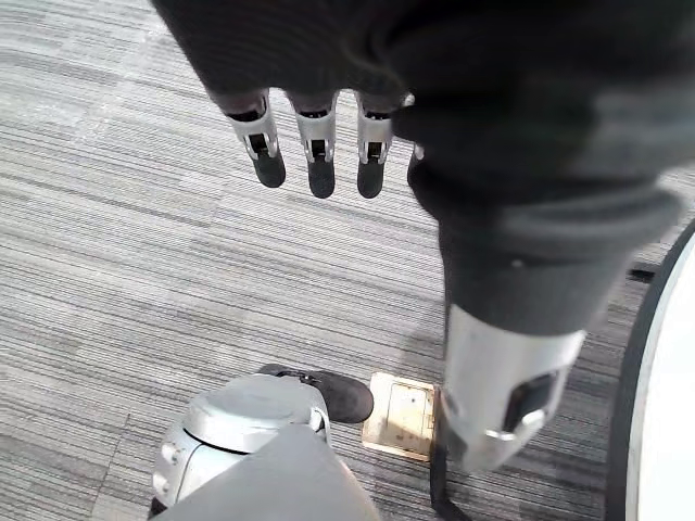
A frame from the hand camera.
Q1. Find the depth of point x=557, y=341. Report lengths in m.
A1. 0.070 m

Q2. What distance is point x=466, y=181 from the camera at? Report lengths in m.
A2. 0.062 m

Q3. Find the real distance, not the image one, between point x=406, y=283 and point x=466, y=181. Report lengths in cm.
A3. 60.7 cm

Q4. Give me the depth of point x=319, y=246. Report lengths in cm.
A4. 67.8 cm

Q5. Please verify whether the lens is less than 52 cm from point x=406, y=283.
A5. no

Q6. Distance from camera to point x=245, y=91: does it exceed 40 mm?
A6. yes

